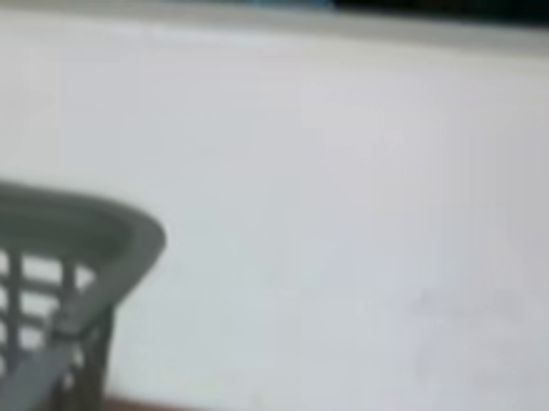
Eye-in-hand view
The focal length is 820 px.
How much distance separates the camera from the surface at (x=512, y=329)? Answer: The camera is 73.9 centimeters from the surface at (x=512, y=329).
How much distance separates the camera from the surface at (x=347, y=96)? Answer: The camera is 69.5 centimeters from the surface at (x=347, y=96).
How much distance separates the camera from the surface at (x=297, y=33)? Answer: The camera is 68.9 centimeters from the surface at (x=297, y=33).
